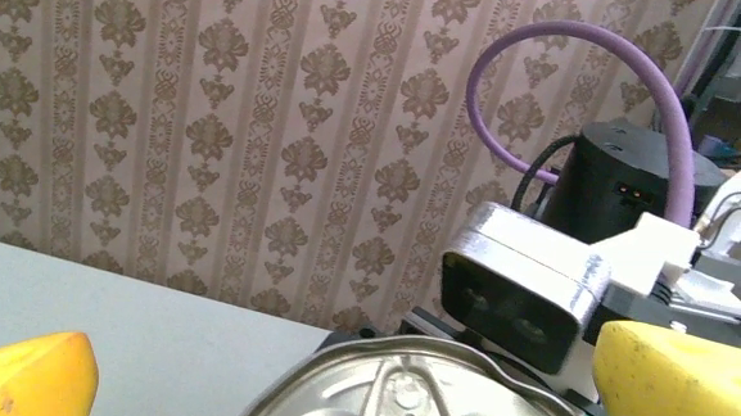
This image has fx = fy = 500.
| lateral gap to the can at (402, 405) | 12 millimeters to the right |
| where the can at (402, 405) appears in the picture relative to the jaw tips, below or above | below |
